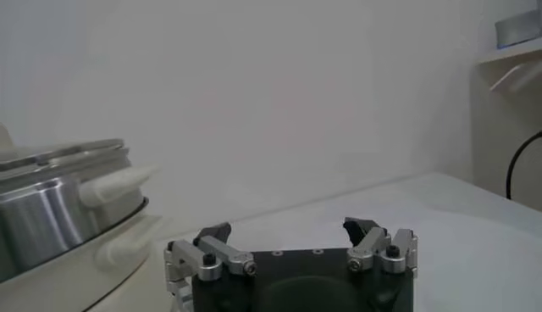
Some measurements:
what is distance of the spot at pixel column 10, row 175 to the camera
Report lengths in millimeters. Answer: ~232 millimeters
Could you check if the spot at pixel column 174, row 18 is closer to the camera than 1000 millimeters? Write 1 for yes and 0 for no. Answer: 1
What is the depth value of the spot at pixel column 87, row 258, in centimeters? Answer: ~25.9 centimeters
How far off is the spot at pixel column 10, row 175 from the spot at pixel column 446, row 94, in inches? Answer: ~27.3 inches
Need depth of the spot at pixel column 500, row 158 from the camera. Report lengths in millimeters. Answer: ~604 millimeters
